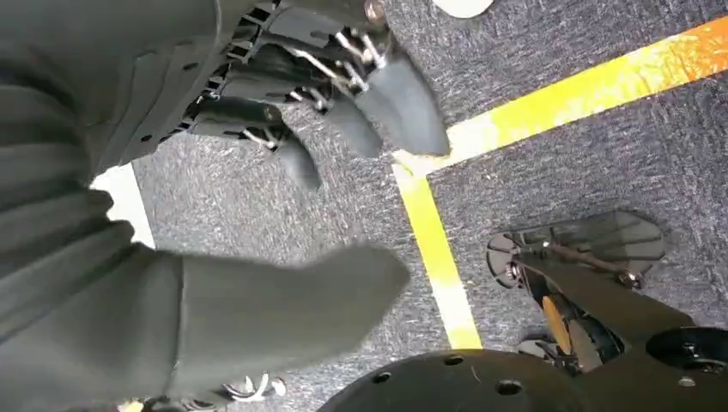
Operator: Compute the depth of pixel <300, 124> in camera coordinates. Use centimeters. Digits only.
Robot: 87.1
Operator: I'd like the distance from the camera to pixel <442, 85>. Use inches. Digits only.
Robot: 27.4
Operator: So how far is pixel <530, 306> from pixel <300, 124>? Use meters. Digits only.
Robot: 0.638
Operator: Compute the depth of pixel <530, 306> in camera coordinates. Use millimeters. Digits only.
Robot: 726
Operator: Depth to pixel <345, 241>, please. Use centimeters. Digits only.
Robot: 88.3
